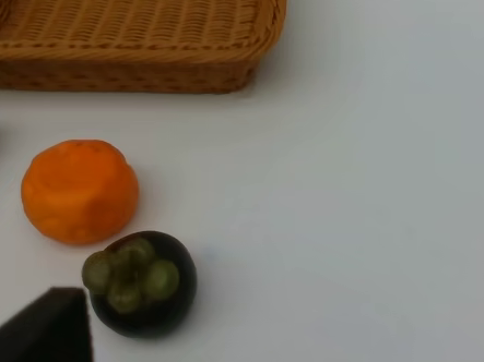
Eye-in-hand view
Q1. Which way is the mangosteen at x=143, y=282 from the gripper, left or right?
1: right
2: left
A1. 2

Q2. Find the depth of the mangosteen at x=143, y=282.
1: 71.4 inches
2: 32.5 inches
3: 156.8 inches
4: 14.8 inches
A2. 4

